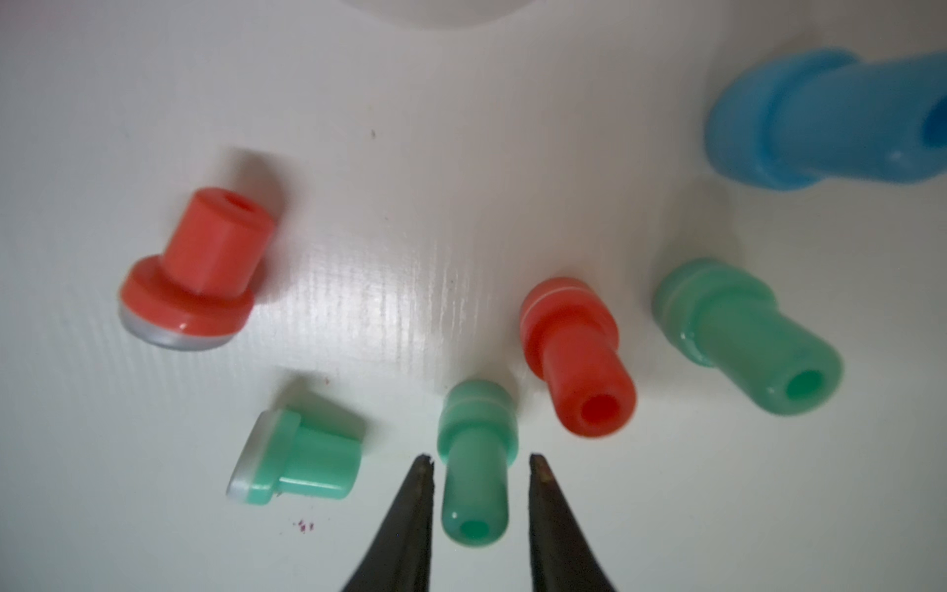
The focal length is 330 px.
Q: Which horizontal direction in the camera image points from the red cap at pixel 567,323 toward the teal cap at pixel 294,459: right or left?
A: left
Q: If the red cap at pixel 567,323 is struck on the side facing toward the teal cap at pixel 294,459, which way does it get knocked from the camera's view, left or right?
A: right
